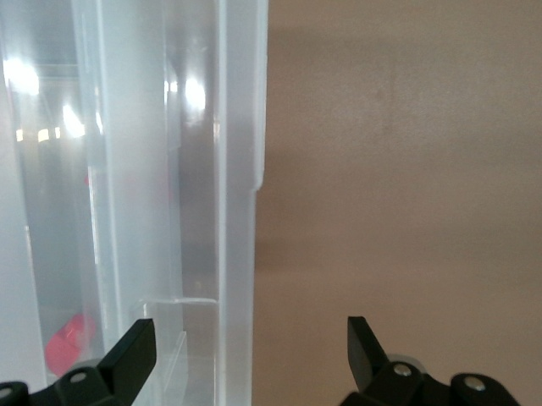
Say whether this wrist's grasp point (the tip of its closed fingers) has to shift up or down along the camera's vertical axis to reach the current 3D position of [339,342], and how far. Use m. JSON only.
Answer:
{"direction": "down", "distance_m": 0.084}

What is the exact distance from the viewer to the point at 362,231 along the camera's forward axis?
1.029 feet

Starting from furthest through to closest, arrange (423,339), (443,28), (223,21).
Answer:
(423,339) > (443,28) > (223,21)

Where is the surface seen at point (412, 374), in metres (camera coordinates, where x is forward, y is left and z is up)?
(0.101, -0.043, -0.053)

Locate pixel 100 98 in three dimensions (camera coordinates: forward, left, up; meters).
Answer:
(0.198, 0.105, 0.065)

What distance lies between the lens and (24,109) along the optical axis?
0.242 m

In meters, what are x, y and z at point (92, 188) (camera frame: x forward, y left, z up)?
(0.207, 0.115, 0.010)

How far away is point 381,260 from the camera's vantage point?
319mm

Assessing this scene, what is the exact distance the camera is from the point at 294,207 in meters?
0.311

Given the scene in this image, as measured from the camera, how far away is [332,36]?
0.914 feet

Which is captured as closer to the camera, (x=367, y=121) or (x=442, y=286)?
(x=367, y=121)

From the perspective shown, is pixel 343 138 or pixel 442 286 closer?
pixel 343 138

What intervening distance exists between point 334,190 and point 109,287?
0.201 metres

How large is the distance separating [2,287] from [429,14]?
40.6cm

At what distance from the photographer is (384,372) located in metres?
0.104

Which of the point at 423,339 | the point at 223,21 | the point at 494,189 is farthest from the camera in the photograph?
the point at 423,339

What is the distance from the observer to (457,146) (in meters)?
0.295

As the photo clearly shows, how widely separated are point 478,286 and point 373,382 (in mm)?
283

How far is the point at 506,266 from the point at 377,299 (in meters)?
0.129

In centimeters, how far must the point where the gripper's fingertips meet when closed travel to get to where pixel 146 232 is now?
11.6

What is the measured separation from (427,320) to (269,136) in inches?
9.57

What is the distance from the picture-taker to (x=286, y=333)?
33.8 cm

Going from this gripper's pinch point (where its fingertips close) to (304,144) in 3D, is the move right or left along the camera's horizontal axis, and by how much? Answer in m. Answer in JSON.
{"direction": "right", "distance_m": 0.039}

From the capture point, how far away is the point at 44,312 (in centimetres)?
26.8

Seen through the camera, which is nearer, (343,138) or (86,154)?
(86,154)

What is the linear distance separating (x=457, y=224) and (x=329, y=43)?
0.671ft

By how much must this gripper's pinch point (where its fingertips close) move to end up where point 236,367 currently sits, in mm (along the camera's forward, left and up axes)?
(42, 12, -44)
